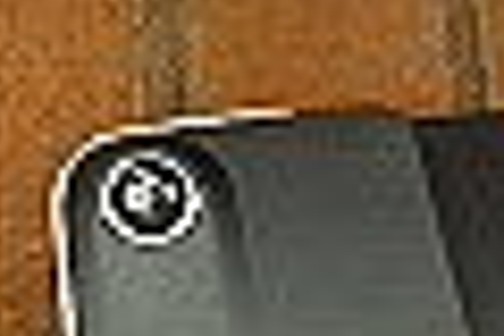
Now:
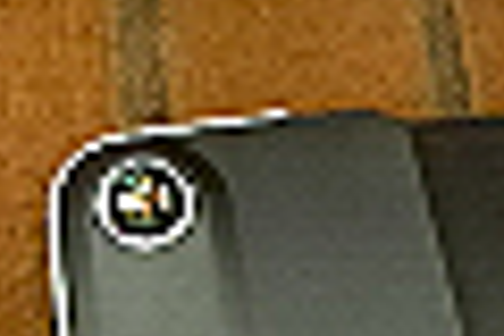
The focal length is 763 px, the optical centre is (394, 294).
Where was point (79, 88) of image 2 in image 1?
[103, 68]
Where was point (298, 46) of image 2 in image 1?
[321, 38]
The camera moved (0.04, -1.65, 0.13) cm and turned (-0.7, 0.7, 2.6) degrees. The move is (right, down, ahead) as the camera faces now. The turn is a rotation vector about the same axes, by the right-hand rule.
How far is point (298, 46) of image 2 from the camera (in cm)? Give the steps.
In image 1: (321, 38)
Lens distortion: small
Corrected for the turn = (321, 38) rotated by (0.7, -0.7, -2.6) degrees = (299, 31)
Disparity in y = 31 - 46 = -15 px
Pixels from centre = 31 - 294 = -263 px
Depth = (focal length * move down - pixels from centre * move ahead) / disparity = (763 * (-1.65) - (-263) * 0.13) / (-15) = (-1258.95 - (-34.19)) / (-15) = -1224.76 / (-15) = 81.7 cm
